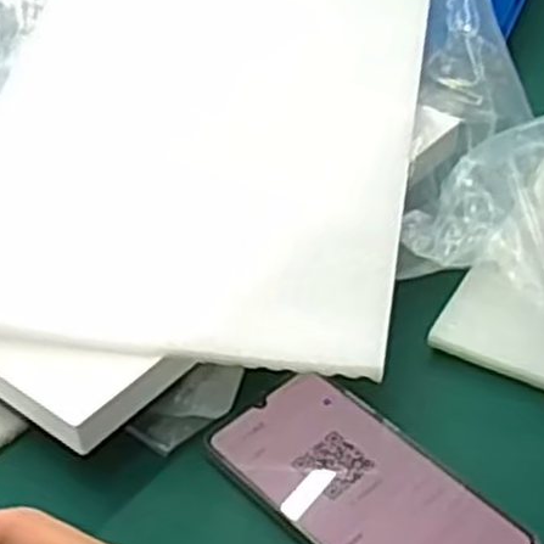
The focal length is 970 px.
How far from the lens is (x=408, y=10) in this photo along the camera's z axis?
0.610 metres

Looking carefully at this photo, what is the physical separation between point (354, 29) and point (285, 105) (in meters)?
0.078

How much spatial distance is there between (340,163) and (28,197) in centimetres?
16.4

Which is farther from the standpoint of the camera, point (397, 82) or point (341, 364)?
point (397, 82)

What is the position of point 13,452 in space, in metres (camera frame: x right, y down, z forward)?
(-0.122, 0.085, 0.463)

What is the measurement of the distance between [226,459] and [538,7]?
48.3 cm

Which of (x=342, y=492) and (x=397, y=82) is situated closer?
(x=342, y=492)

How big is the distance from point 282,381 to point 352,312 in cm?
5.1

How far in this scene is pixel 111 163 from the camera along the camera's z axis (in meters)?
0.530

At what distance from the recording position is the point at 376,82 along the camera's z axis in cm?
57.1

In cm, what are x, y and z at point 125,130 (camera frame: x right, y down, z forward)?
(-7.9, -7.7, 54.4)

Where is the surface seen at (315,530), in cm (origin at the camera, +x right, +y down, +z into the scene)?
(1.9, 11.2, 41.6)

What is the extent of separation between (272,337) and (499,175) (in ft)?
0.566

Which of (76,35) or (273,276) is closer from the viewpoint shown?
(273,276)

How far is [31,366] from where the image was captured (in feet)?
1.468

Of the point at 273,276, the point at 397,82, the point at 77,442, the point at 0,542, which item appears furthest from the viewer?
the point at 397,82

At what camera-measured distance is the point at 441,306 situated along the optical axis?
1.662 ft

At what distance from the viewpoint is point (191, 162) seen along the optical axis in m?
0.535

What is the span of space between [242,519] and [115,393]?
7.9 cm

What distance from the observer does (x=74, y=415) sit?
42.0 cm

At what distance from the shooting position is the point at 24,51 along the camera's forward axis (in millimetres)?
575

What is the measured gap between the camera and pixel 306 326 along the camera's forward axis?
451mm

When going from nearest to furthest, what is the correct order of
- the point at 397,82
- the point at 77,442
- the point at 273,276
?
the point at 77,442, the point at 273,276, the point at 397,82
